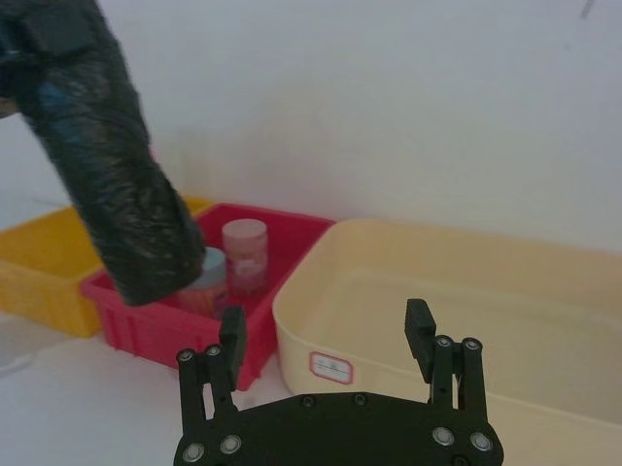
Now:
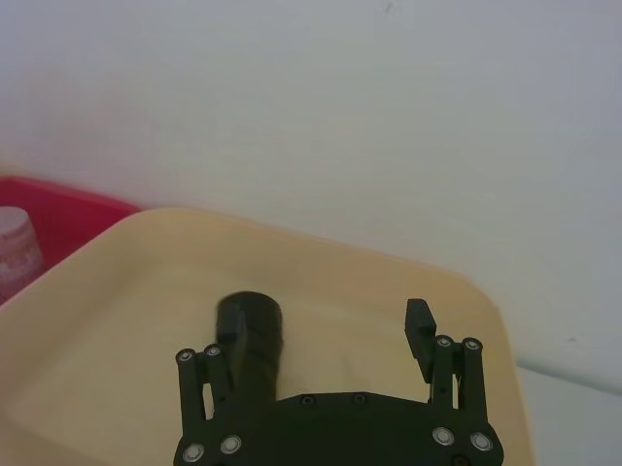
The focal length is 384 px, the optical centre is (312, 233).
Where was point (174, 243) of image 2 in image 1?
[361, 250]
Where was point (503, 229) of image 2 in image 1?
out of view
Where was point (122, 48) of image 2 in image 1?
[333, 97]
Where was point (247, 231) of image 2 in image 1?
[430, 234]
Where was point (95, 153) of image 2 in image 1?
[291, 182]
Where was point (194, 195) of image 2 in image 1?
[376, 210]
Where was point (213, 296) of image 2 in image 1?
[402, 291]
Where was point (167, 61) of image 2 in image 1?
[369, 104]
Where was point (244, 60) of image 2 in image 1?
[437, 97]
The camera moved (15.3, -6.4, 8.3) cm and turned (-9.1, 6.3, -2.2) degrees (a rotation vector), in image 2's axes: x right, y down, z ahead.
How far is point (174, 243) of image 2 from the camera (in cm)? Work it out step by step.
Same point in image 1: (361, 250)
Lens distortion: small
With the camera's turn undone = (361, 250) rotated by (9.1, -6.3, 2.2) degrees = (319, 190)
Parallax in x = 319 - 174 = 145 px
Pixels from centre = 319 - 312 = 7 px
Depth = (focal length · move right - pixels from centre · move ahead) / parallax = (384 · 15.3 - 7 · 8.3) / 145 = (5875.2 - 58.1) / 145 = 5817.1 / 145 = 40.1 cm
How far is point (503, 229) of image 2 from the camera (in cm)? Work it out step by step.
Same point in image 1: out of view, so can't triangulate
Depth by eye ≈ 32.5 cm
